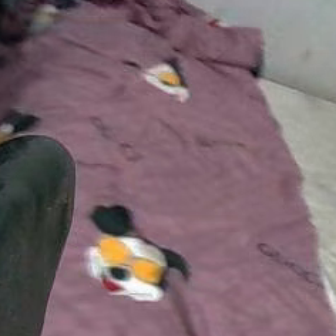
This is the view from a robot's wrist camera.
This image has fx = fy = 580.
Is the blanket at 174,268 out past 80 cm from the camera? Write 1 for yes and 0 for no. 0
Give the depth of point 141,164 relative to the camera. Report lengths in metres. 0.797 m.
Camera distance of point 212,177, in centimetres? 83.1 cm.
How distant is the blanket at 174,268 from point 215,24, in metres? 0.716 m.
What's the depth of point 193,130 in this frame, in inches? 35.9 in.
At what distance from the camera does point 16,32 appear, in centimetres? 114.8 cm.
